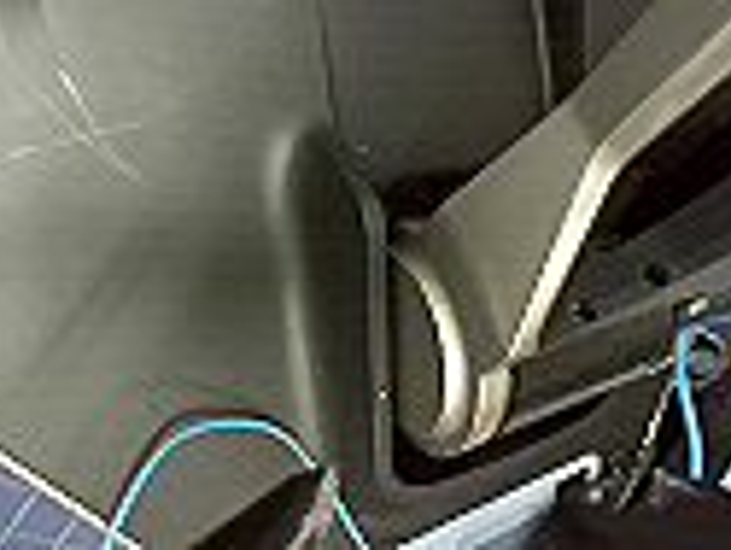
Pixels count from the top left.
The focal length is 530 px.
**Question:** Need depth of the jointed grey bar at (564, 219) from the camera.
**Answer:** I'd estimate 18.8 cm.

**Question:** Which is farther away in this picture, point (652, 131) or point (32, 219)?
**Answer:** Point (32, 219) is the more distant one.

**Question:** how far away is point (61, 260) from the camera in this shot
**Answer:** 23.1 cm from the camera.

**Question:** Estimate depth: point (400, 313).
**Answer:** 26.2 cm, roughly.

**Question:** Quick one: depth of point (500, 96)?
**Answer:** Its depth is about 36.3 cm.

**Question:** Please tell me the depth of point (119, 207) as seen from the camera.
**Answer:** 23.8 cm from the camera.

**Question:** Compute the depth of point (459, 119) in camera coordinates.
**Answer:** Estimated at 34.9 cm.

